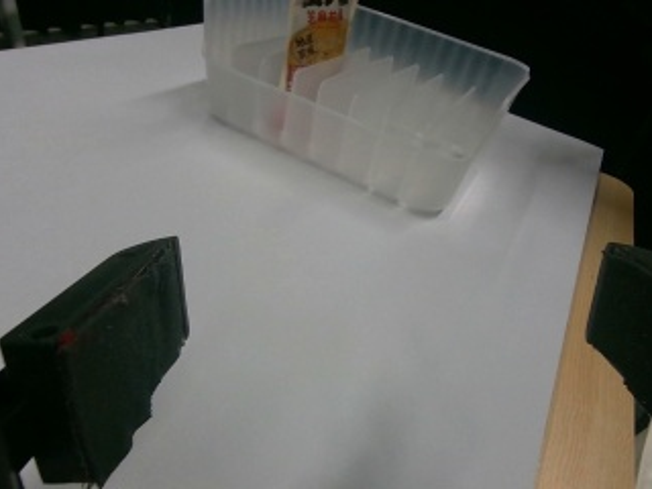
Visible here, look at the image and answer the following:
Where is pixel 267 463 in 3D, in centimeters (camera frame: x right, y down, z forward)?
(-2.2, 8.3, 16.8)

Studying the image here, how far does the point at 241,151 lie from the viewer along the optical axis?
34.2 cm

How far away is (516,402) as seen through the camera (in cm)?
20.8

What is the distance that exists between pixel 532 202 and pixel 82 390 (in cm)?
37.4

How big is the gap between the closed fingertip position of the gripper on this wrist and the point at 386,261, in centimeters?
16.1

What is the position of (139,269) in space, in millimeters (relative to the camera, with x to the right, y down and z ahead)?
(-32, 4, 78)

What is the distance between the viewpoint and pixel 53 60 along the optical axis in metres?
0.41

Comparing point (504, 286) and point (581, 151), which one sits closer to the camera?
point (504, 286)

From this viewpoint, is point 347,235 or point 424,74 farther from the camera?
point 424,74

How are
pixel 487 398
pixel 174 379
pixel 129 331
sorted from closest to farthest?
1. pixel 129 331
2. pixel 174 379
3. pixel 487 398

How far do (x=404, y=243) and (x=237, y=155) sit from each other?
0.468 feet

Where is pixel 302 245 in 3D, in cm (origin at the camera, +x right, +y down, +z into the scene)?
(-1.4, 0.1, 26.9)

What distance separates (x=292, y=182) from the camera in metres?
0.32

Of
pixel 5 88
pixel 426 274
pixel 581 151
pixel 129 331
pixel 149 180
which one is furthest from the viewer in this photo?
pixel 581 151

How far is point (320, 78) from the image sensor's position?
34.6 cm

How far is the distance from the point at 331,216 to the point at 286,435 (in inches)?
6.03

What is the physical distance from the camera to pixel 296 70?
0.32 metres

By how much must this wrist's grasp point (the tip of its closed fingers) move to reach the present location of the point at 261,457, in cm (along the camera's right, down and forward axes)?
(-3.9, 7.4, 5.6)

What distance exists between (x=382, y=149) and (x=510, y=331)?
14.2 centimetres

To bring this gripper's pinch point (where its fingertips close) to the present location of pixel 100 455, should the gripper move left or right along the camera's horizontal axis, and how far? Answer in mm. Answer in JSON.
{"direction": "left", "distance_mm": 48}

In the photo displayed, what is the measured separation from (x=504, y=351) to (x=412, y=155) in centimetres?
13.5

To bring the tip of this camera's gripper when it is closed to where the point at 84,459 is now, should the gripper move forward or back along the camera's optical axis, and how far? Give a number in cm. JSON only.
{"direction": "back", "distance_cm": 5.0}

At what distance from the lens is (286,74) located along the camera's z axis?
339 millimetres

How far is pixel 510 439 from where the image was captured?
0.19 meters

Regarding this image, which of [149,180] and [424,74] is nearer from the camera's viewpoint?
[149,180]

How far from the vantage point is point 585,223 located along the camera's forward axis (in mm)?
358

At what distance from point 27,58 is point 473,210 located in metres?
0.41
